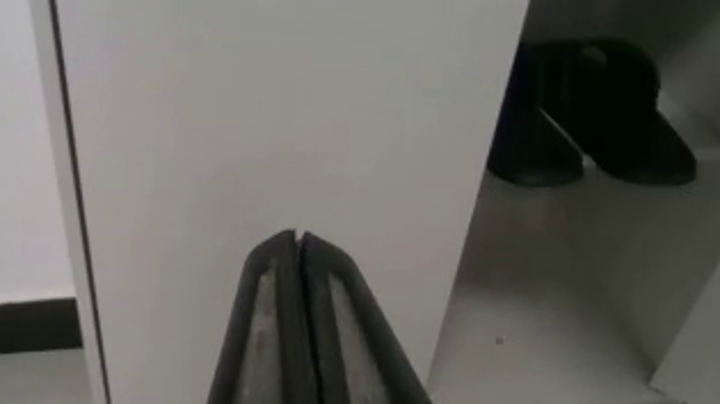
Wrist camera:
Query: In this picture, how far from the camera is the black slippers near (602, 110)? Reply in plain English.
Result: Looks like 0.602 m.
Query: Give me the range from the camera to pixel (702, 375). Reply in plain English.
Result: Pixel (702, 375) sits about 0.628 m away.
Query: Which has the larger depth value, pixel (10, 245) or pixel (350, 224)? Reply in plain English.
Result: pixel (10, 245)
Query: Work out how far pixel (609, 17) is from the camera's viewpoint. Reply in plain English.
Result: Its depth is about 0.741 m.
Query: What distance is pixel (154, 211) from the camera at? Reply in plain English.
Result: That's 0.391 m.
Query: Calculate the distance from pixel (10, 245) to pixel (154, 211). Reply in plain English.
Result: It comes to 0.370 m.
Query: Give me the depth of pixel (369, 247). Reply in plain English.
Result: That's 0.450 m.
